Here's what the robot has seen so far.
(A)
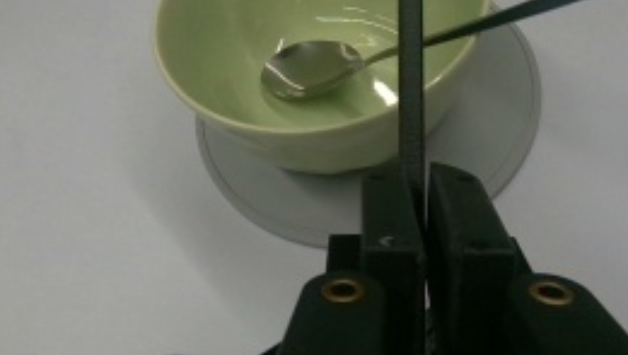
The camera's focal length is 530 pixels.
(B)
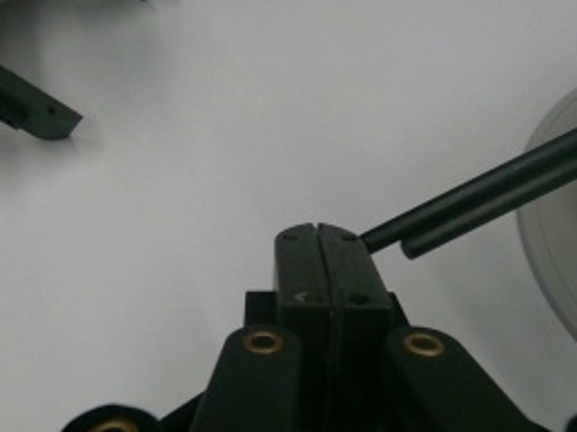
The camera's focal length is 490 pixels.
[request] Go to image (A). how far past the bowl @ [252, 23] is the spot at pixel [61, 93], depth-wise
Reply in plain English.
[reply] About 5 cm.
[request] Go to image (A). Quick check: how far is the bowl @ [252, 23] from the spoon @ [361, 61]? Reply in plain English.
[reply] That's roughly 6 cm.
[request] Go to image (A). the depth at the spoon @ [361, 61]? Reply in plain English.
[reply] 21 cm or so.
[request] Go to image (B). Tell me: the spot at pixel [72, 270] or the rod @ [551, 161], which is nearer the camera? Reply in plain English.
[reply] I'd say the rod @ [551, 161].
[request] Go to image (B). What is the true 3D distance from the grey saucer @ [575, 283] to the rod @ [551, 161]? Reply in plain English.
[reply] I'd say 9 cm.
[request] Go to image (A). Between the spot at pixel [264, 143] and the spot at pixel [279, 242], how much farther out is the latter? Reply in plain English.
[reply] Depth difference is 5 cm.
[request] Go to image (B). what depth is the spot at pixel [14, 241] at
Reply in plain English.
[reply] Roughly 18 cm.
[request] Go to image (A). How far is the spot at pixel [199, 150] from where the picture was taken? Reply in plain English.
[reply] Approximately 25 cm.
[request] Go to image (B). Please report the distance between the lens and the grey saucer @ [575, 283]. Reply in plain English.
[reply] About 16 cm from the camera.
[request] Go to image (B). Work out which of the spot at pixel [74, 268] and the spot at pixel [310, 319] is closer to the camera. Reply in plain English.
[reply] the spot at pixel [310, 319]
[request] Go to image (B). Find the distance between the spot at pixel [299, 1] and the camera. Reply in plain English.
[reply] Close to 24 cm.
